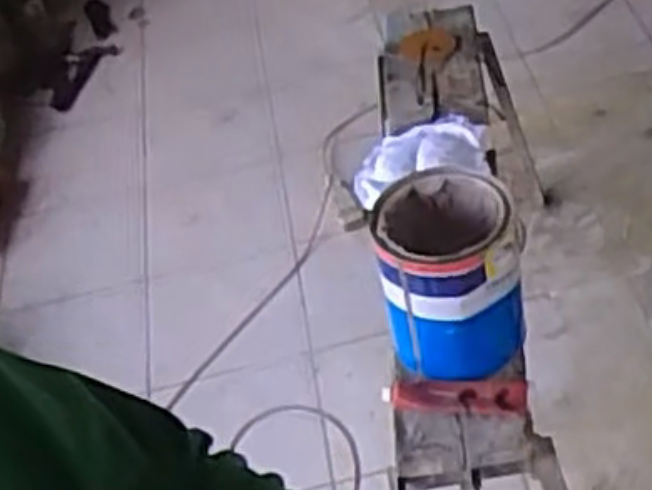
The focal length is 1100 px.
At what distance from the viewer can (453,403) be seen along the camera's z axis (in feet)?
4.384

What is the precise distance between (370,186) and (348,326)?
23.63 inches

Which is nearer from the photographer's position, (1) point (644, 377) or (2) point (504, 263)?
(2) point (504, 263)

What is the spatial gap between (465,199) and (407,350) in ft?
0.701

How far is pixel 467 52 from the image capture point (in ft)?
6.616

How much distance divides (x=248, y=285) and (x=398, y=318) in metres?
0.969

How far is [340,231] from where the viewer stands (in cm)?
242.7

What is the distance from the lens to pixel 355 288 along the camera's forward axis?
2.295 metres

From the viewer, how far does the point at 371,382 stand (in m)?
2.158

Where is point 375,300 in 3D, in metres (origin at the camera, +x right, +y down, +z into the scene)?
(0.102, 0.114, 2.262)

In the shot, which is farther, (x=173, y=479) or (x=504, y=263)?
(x=504, y=263)

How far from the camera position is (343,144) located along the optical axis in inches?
105.24

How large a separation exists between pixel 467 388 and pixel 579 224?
106.5 centimetres

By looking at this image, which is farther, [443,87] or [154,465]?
[443,87]

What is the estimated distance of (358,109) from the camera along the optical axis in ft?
9.376

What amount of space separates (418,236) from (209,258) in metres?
1.157

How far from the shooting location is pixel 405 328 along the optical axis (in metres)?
1.419

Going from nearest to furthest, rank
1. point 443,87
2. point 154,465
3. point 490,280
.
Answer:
point 154,465, point 490,280, point 443,87

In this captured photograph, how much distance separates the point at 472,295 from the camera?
125.8cm

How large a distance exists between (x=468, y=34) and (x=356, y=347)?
0.645 meters

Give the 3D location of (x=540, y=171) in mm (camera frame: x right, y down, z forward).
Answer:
(490, -168, 2478)

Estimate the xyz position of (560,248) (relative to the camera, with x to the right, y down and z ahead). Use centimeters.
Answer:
(49.6, 0.7, 229.0)

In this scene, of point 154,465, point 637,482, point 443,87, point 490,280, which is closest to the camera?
point 154,465
